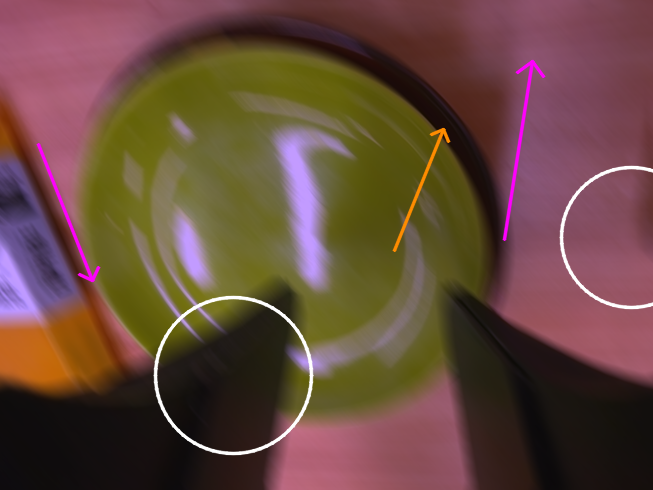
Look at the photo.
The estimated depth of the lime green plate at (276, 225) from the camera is 16.9 centimetres.
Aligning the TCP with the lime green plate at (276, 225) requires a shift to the left.
